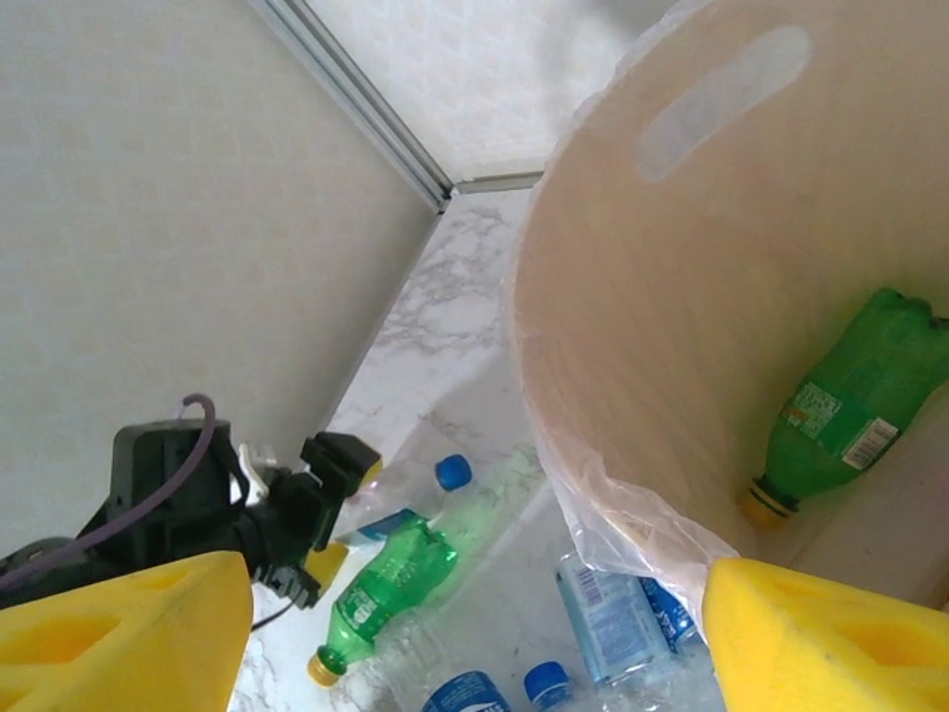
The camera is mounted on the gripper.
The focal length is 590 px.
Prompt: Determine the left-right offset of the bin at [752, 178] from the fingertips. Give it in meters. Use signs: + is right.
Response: 0.134

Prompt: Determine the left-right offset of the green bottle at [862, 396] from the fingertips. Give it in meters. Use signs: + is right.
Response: 0.221

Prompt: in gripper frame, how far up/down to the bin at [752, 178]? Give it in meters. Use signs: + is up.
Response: 0.034

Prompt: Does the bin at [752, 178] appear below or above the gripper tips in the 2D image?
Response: above

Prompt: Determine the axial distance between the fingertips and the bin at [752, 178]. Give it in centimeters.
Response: 22.9

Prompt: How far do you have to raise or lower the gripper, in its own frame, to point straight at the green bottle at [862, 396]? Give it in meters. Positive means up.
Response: -0.086

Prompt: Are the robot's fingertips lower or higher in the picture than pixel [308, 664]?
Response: higher

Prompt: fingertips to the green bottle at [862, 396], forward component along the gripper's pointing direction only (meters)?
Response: 0.228

